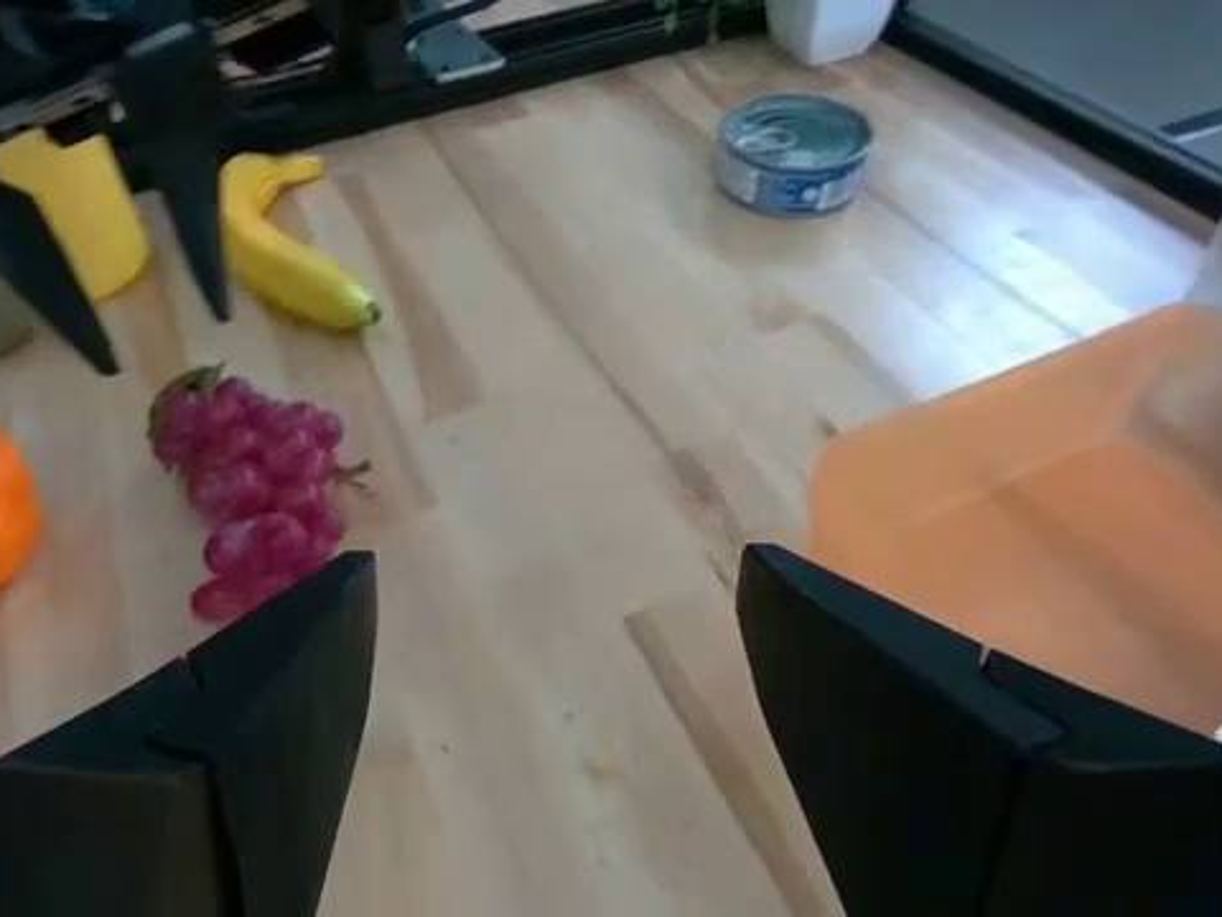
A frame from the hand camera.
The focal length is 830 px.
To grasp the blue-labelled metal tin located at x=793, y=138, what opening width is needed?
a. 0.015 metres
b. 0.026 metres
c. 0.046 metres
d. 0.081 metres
d
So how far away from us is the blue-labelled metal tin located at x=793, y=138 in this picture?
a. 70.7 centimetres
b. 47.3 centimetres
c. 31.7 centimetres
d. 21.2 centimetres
b
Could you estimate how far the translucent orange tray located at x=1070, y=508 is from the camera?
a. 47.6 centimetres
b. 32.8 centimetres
b
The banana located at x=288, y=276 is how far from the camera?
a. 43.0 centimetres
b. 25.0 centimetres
a
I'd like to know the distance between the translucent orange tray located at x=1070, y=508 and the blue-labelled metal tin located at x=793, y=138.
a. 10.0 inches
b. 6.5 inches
a
